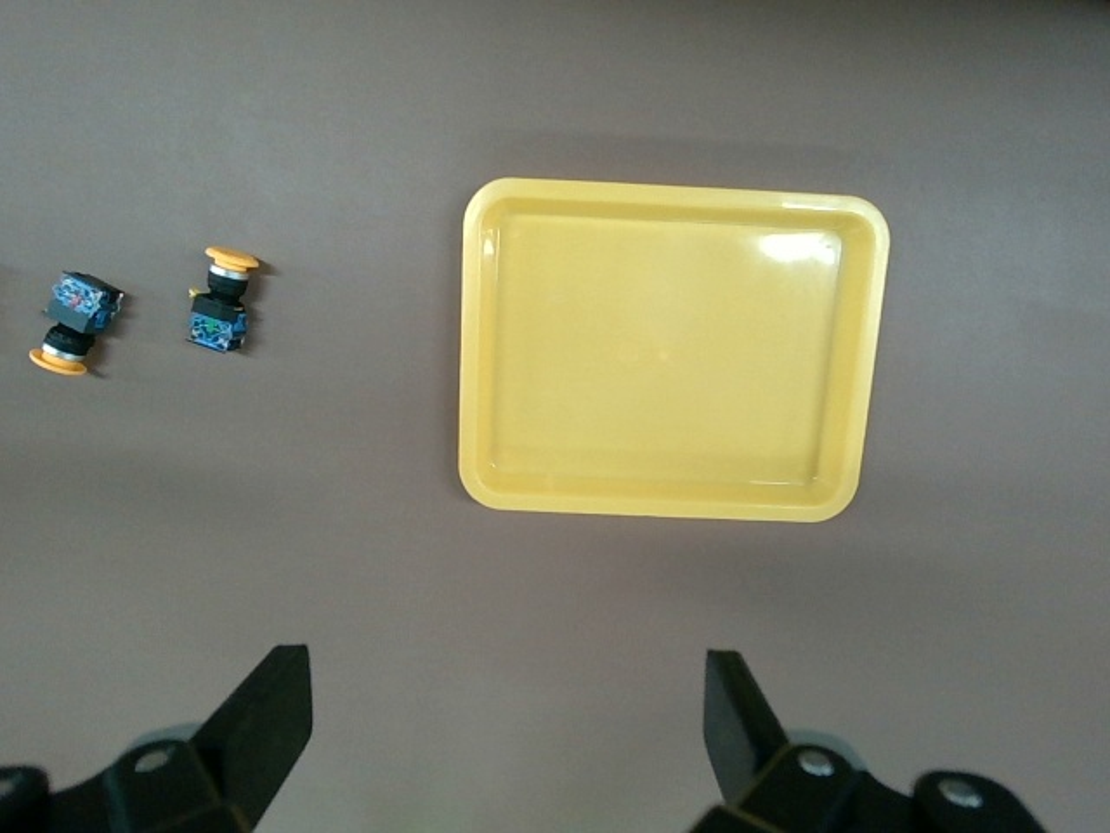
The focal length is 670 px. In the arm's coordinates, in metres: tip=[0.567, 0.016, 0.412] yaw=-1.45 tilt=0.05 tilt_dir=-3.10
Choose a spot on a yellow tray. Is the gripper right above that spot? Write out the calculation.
Yellow tray: pixel (668, 342)
Spot straight below the gripper: (543, 411)
Error right in the image ≈ 0.106 m
Error up in the image ≈ 0.057 m
Image right, in the arm's axes = (cos(yaw), sin(yaw)) = (cos(-1.45), sin(-1.45)) = (0.121, -0.993)
Image up, in the arm's axes = (-sin(yaw), cos(yaw)) = (0.993, 0.121)
Move = error right × image right + error up × image up = 0.106 × (0.121, -0.993) + 0.057 × (0.993, 0.121) = (0.069, -0.098) m
Target = tip + move = (0.567, 0.016) + (0.069, -0.098) = (0.636, -0.082) m
Distance to move = √(0.069² + (-0.098)²) = 0.120 m
Lined up (within 0.02 m)? 0.120 ≥ 0.02, so no
